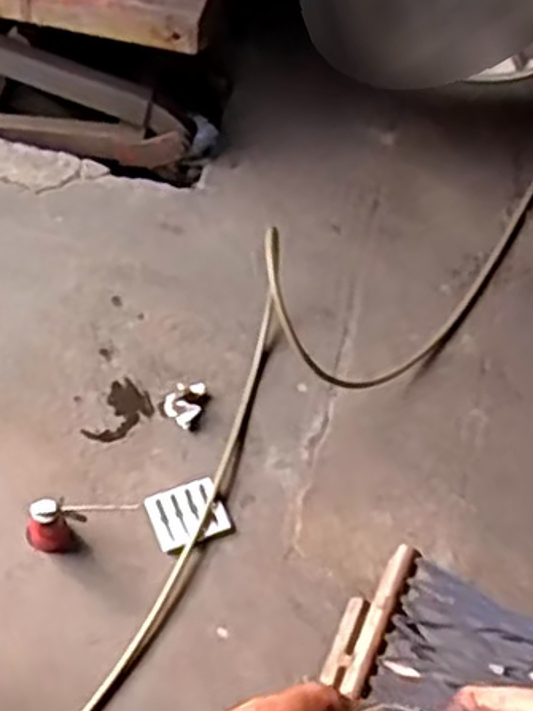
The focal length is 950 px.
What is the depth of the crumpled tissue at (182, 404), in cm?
167.9
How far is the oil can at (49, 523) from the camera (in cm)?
152.2
